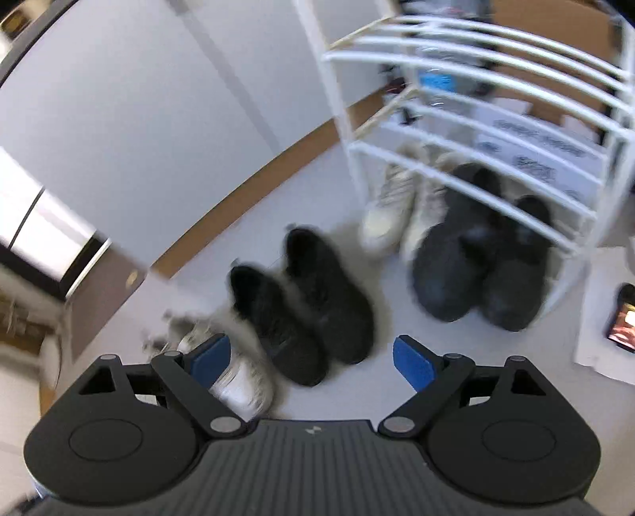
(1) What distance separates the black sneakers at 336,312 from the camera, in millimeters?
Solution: The black sneakers at 336,312 sits about 493 millimeters away.
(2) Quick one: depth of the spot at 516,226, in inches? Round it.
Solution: I'd say 14 inches.
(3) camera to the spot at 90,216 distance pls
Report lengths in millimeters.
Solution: Its depth is about 544 millimeters.
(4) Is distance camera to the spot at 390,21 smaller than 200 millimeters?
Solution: Nope.
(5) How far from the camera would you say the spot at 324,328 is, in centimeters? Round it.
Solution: 49 centimeters or so.
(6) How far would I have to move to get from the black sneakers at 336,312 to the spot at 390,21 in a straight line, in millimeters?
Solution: Around 516 millimeters, point to point.
